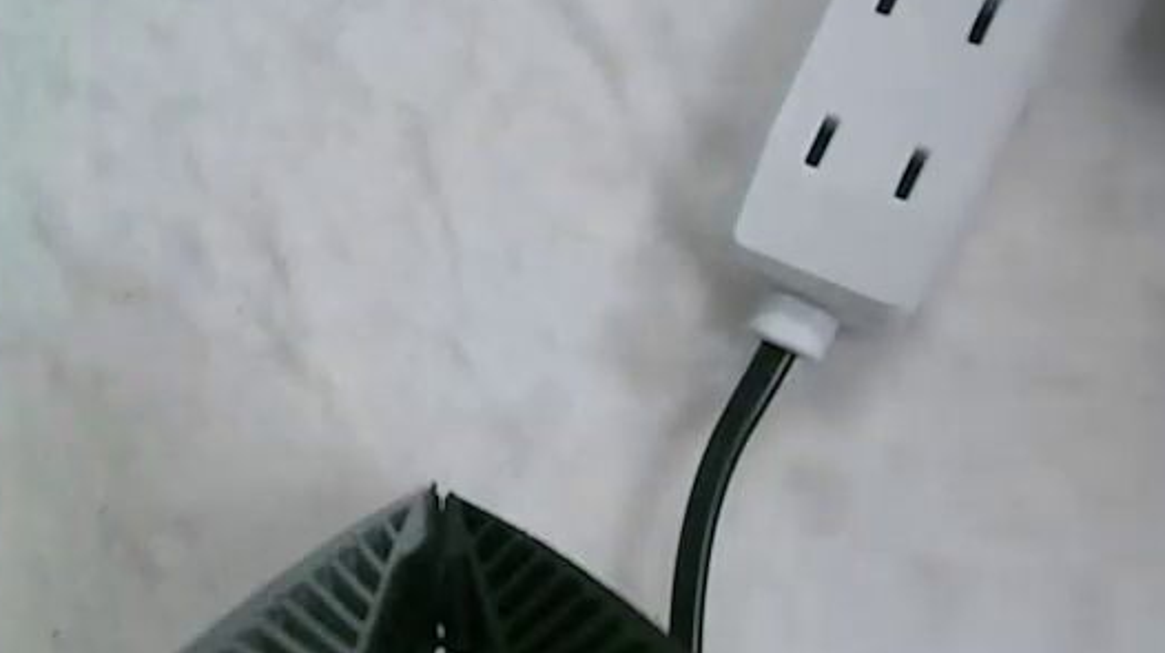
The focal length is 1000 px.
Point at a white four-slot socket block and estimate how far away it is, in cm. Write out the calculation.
Position in the image: (898, 116)
Edges: (794, 78), (990, 167)
Span in the image = √((990 − 794)² + (167 − 78)²) = 215 px
Real span ≈ 2.5 cm
Distance from the camera = focal length × real span ÷ span in the image = 1000 × 2.5 ÷ 215 = 11.6 cm
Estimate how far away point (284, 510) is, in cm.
15.6
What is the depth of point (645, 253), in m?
0.144
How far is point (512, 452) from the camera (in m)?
0.147
